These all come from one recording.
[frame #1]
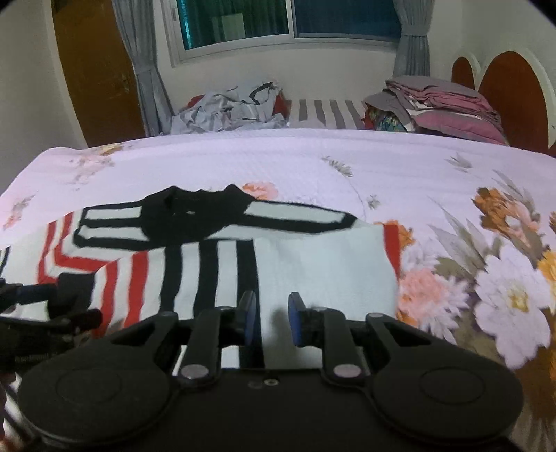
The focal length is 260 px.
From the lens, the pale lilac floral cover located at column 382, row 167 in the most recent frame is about 13.9 inches away.
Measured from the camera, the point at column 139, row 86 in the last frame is 59.7 inches away.
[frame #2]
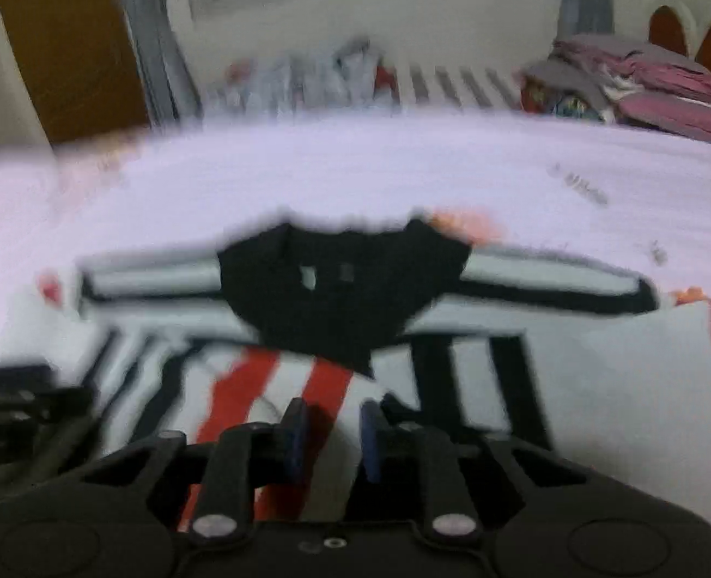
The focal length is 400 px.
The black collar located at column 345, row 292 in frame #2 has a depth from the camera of 9.1 inches.
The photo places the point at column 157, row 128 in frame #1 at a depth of 67.8 inches.
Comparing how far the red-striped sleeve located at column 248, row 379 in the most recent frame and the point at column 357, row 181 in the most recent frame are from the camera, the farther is the point at column 357, row 181 in the most recent frame.
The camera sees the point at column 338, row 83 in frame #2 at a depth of 46.2 inches.
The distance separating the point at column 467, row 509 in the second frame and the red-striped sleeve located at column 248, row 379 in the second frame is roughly 6.1 inches.
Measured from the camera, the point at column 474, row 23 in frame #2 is 54.5 inches away.
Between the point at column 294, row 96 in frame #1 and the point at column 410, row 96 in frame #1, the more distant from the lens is the point at column 294, row 96 in frame #1.
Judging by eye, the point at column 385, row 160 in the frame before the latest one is 14.4 inches from the camera.
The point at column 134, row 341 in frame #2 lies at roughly 8.7 inches from the camera.
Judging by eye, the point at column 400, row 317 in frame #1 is 7.6 inches from the camera.
